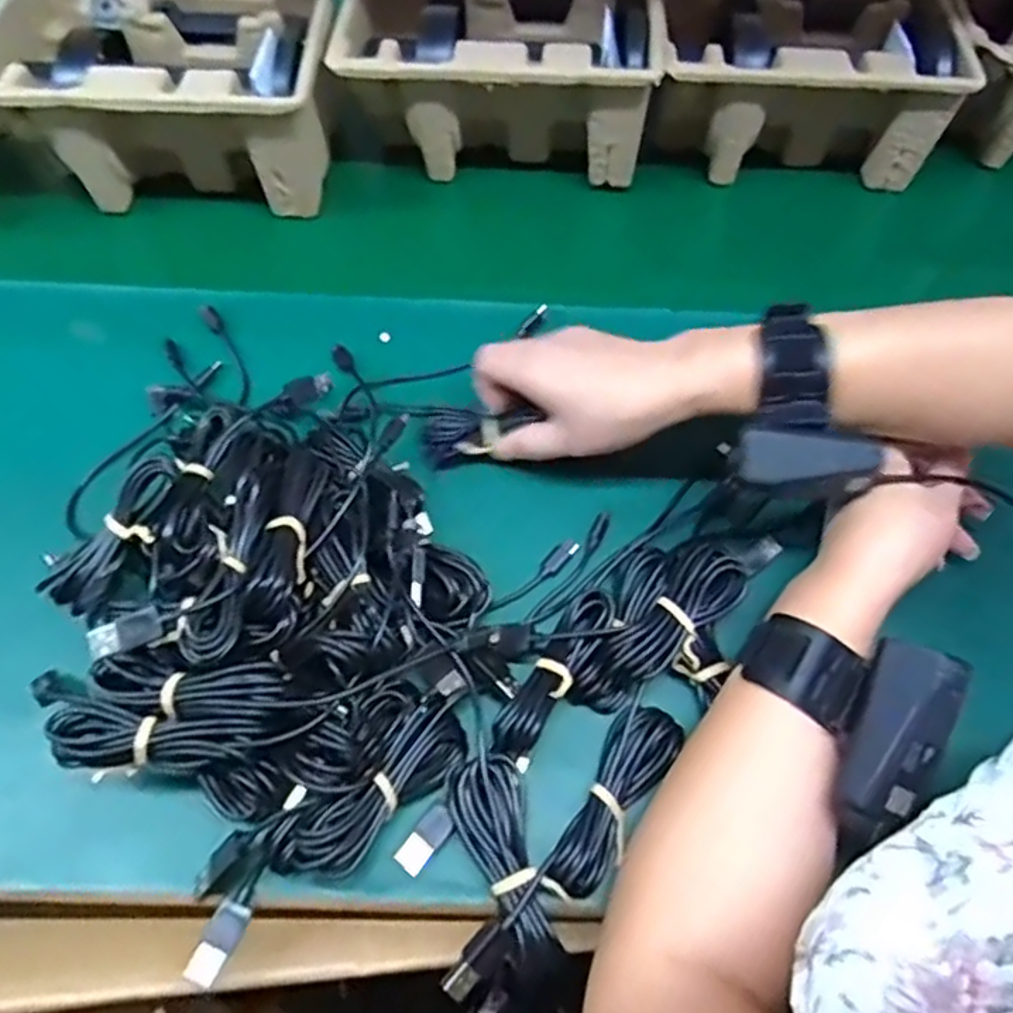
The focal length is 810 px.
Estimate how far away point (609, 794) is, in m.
0.366
